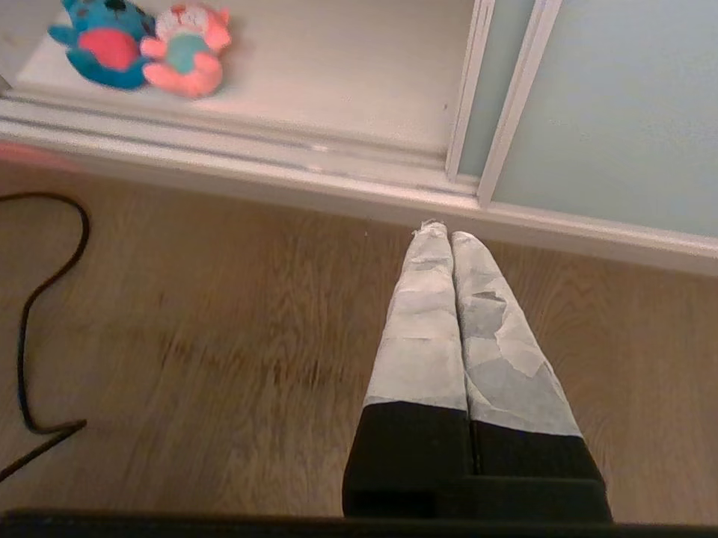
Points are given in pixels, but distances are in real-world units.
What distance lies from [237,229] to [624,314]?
0.620 m

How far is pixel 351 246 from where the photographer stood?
30.11 inches

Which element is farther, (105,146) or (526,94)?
(105,146)

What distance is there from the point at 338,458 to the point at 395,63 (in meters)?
0.629

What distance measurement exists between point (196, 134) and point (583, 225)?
607 millimetres

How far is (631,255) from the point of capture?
28.57 inches

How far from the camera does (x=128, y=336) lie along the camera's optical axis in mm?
717

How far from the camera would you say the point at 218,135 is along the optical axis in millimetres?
774

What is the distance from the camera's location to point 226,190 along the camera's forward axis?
2.624 feet

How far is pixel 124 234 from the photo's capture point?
78.6 centimetres

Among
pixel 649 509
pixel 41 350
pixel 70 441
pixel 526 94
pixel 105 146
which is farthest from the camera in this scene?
pixel 105 146

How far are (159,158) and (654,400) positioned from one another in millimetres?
820

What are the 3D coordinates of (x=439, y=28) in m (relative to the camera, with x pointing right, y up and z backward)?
(0.143, 0.428, -0.846)

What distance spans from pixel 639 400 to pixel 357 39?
29.00 inches

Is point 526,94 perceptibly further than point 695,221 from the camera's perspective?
No

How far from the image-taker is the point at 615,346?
68.7cm

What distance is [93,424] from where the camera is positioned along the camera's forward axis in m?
0.667

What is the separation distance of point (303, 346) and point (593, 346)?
428 mm

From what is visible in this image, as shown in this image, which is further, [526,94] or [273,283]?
[273,283]

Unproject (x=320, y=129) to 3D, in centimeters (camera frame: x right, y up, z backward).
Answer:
(-5.9, 21.8, -76.3)

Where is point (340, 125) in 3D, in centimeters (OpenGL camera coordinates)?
(-2.8, 22.7, -76.4)

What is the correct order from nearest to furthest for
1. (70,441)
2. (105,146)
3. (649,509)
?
(649,509), (70,441), (105,146)

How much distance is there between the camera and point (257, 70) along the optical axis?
813 mm
